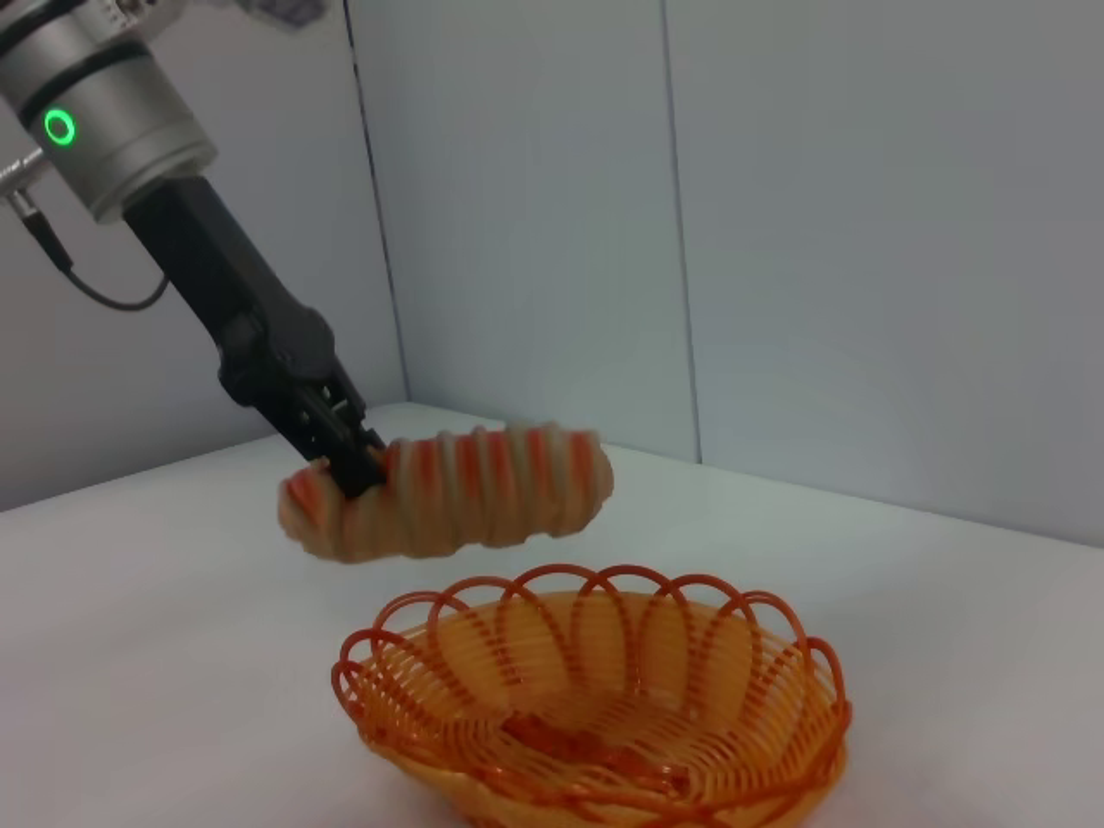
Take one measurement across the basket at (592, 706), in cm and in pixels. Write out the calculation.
Actual size: about 17.7 cm
Edges: (338, 696), (844, 696)
Size in the image = 844 - 338 = 506 px
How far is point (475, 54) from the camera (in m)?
0.781
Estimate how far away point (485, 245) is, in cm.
84.3
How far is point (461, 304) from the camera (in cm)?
89.7
